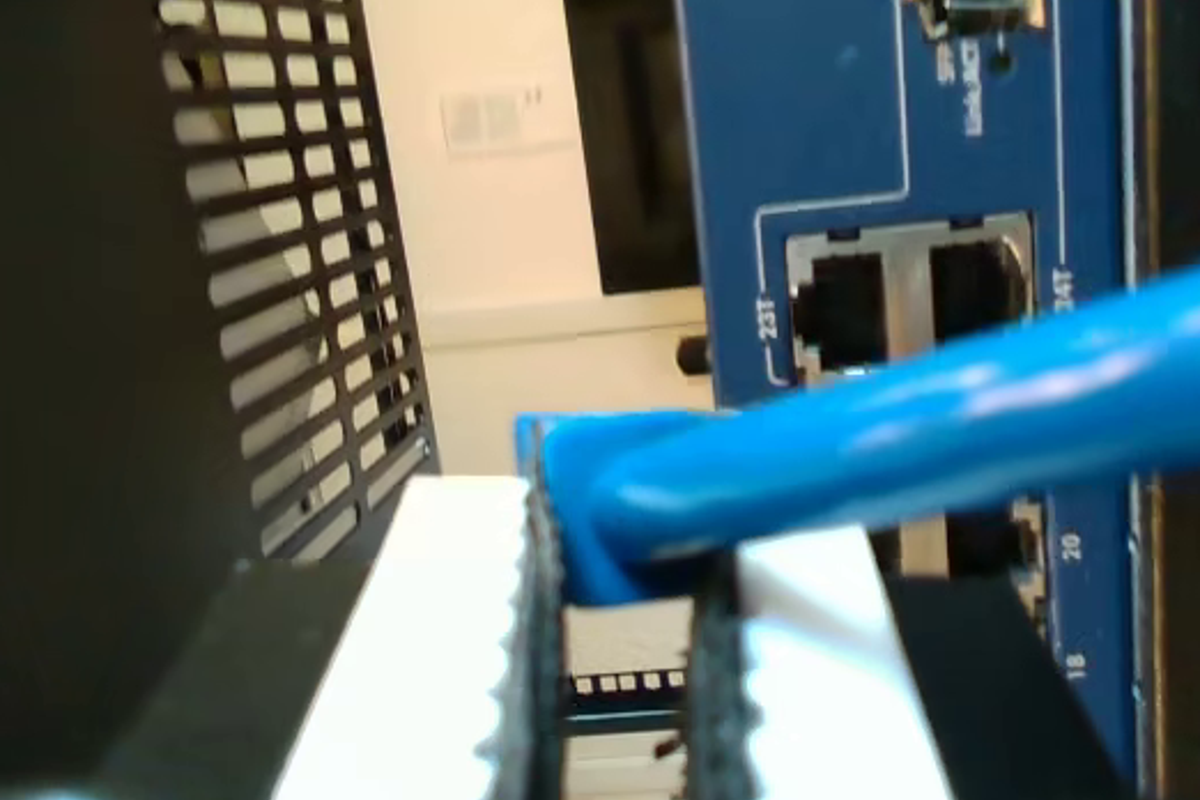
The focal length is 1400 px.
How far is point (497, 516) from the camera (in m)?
0.105
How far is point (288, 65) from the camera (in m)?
0.474
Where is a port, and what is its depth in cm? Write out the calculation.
Position in the image: (943, 10)
Edges: (916, 4), (1042, 4)
Apparent span = 1042 − 916 = 126 px
Real span ≈ 1.3 cm
Distance from the camera = focal length × real span ÷ apparent span = 1400 × 1.3 ÷ 126 = 14.4 cm
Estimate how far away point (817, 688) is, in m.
0.083
